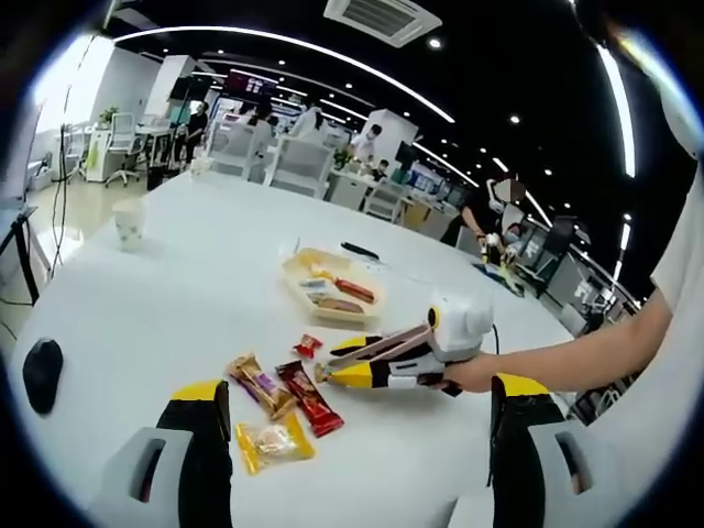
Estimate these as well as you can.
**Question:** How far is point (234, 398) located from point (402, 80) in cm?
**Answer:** 441.0 cm

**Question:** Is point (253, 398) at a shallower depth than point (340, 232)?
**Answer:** yes

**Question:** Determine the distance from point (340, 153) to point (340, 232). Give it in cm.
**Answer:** 265.0 cm

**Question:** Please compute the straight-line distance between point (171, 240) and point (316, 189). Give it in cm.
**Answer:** 158.5 cm

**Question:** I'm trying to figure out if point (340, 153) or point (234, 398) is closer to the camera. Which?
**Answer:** point (234, 398)

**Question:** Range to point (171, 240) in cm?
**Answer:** 35.9 cm

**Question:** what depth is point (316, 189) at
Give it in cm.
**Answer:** 181.9 cm

